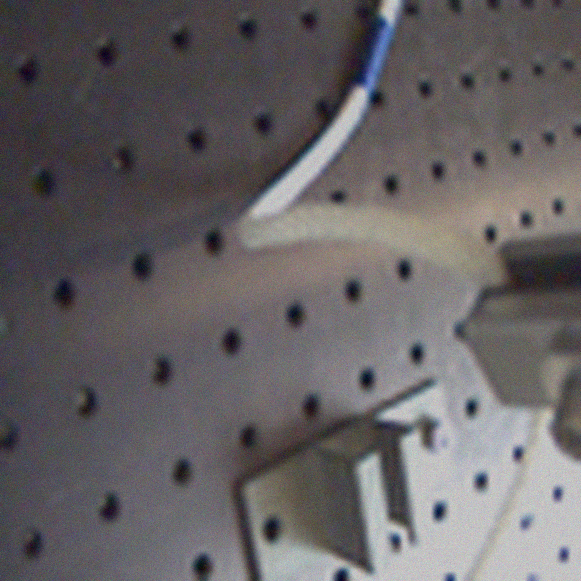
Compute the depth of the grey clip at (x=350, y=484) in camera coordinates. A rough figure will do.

Approx. 0.22m

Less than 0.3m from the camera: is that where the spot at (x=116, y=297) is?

Yes

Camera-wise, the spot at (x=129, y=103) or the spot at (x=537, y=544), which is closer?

The spot at (x=129, y=103)

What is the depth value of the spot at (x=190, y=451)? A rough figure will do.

Approx. 0.21m

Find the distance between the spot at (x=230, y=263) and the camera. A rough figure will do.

Approx. 0.22m

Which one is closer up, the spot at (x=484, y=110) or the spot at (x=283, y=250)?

The spot at (x=283, y=250)

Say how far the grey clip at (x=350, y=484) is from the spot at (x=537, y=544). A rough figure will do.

Approx. 0.13m

